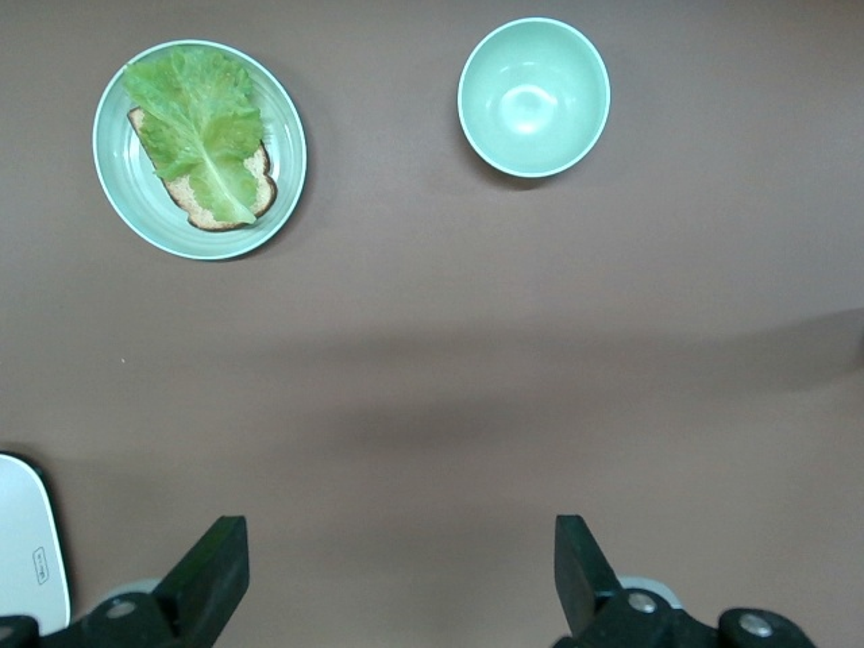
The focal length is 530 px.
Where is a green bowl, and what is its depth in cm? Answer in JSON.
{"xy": [535, 93], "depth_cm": 50.0}
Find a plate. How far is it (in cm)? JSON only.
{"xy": [137, 195], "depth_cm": 50.4}
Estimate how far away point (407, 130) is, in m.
0.516
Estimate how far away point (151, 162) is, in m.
0.494
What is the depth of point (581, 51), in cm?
46.1
